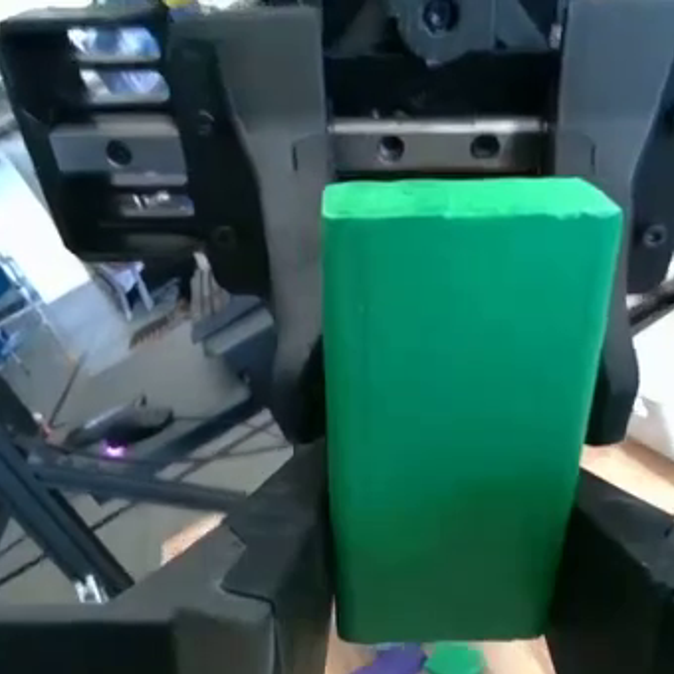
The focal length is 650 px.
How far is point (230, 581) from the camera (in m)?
0.063
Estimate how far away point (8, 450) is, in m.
0.560
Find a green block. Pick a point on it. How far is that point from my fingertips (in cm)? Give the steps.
Where the fingertips would meet: at (427, 471), depth ≈ 10.9 cm
Green block: at (468, 264), depth ≈ 6.6 cm
Ahead = object depth − fingertip depth = 6.6 − 10.9 = -4.3 cm
Right of the fingertips ≈ 0.0 cm
Down from the fingertips ≈ -2.8 cm
Total distance = √(ahead² + right² + down²) = √((-4.3)² + 0.0² + (-2.8)²) = 5.1 cm
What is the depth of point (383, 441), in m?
0.079
